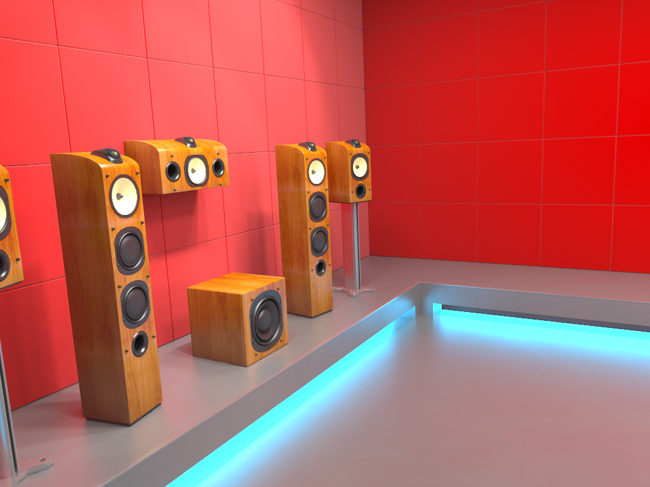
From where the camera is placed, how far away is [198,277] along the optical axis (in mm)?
3251

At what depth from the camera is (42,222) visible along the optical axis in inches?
94.6

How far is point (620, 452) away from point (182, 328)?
2.21m

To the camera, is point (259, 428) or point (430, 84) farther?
point (430, 84)

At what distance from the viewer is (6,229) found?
174 cm

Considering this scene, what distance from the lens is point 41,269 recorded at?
2409mm

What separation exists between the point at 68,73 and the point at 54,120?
8.9 inches

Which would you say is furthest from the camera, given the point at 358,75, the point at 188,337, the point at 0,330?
the point at 358,75

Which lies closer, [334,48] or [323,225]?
[323,225]

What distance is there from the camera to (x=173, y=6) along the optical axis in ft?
9.79

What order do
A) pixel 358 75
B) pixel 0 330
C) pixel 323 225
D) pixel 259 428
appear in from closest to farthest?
pixel 0 330, pixel 259 428, pixel 323 225, pixel 358 75

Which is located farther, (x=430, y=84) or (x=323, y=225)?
(x=430, y=84)

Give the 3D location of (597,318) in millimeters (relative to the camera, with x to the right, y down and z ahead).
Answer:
(1735, 475, 3582)

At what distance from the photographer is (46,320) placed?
8.01 ft

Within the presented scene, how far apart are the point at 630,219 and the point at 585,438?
7.47 feet

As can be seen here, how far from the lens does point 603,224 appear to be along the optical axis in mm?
4195

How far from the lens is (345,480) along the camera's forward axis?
85.4 inches

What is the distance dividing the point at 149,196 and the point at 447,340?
205 centimetres

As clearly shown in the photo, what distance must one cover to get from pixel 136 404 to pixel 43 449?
0.34 meters

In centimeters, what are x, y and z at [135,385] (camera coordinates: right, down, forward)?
(-73, 55, 217)

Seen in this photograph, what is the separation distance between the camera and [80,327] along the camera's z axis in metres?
2.15

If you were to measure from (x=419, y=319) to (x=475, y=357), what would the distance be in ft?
2.55

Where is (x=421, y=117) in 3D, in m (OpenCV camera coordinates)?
(0.81, -1.06, 4.76)
